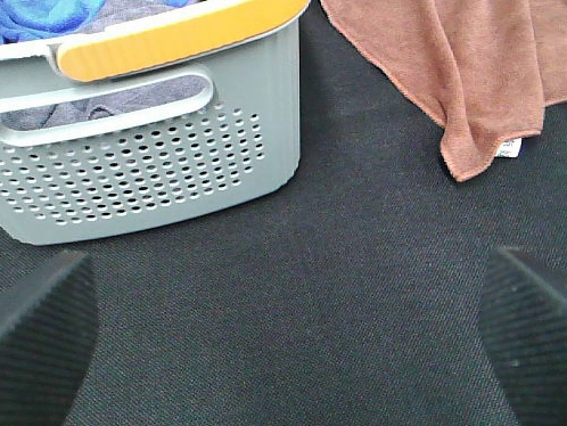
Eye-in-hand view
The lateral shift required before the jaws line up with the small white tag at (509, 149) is 0.18 meters right.
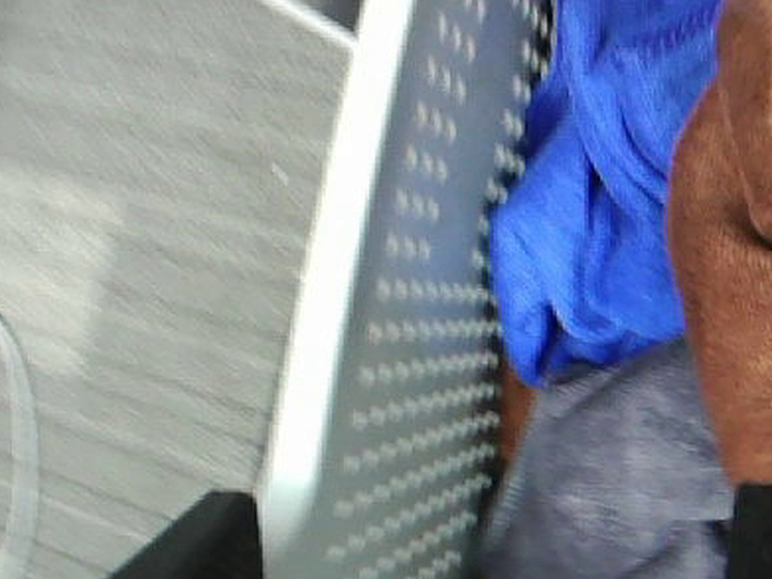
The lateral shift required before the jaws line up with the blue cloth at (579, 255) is 0.03 meters right.
